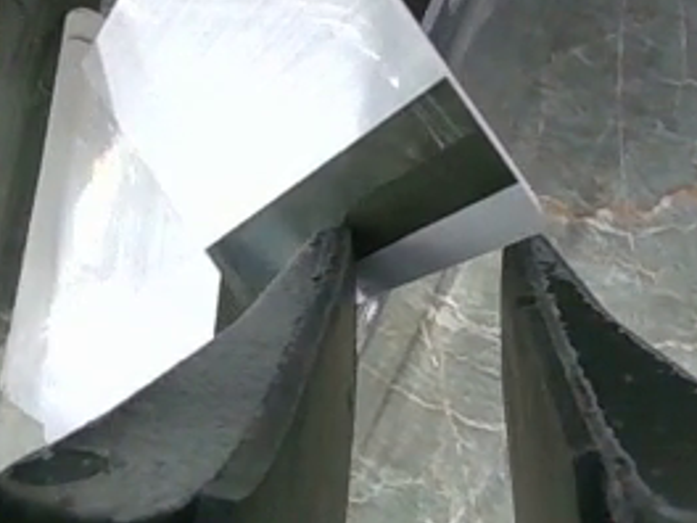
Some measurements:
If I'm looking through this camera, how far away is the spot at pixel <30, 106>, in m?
0.199 m
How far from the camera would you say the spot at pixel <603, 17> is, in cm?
17.2 cm
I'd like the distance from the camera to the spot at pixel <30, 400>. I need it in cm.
22.7 cm
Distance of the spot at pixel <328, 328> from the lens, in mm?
115 mm
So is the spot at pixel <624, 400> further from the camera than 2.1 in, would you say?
yes
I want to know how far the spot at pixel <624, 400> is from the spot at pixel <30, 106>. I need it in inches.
5.5 in
